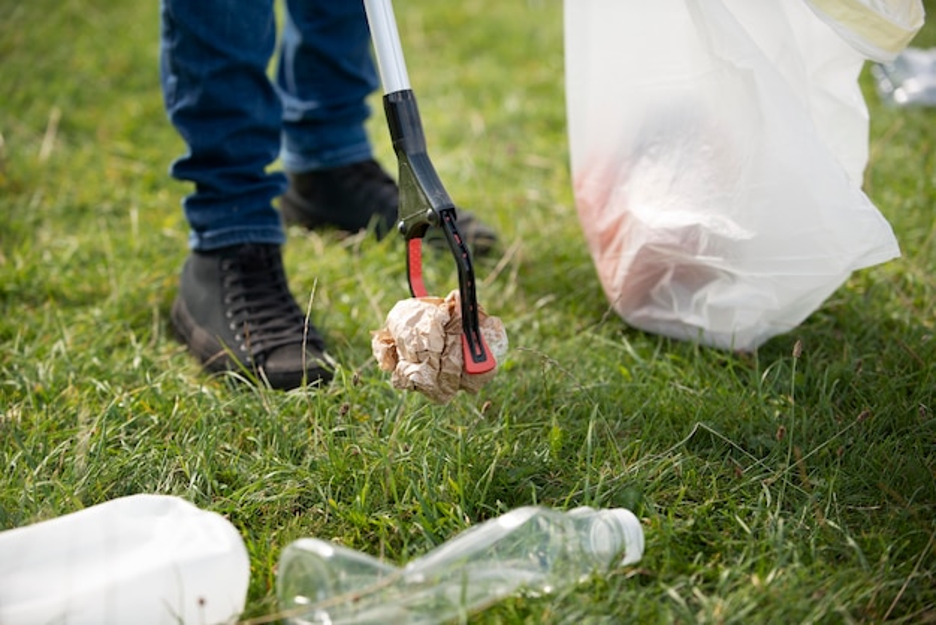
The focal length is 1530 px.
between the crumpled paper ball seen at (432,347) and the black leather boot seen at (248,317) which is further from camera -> I think the black leather boot.
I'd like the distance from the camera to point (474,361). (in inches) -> Its depth is about 47.4 in.
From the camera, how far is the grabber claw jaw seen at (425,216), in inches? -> It's about 48.6 in away.
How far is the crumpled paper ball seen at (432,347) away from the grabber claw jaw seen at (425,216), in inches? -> Around 4.3 in, point to point.
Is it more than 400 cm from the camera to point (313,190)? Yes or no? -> No
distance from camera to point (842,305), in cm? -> About 157.8 cm from the camera.
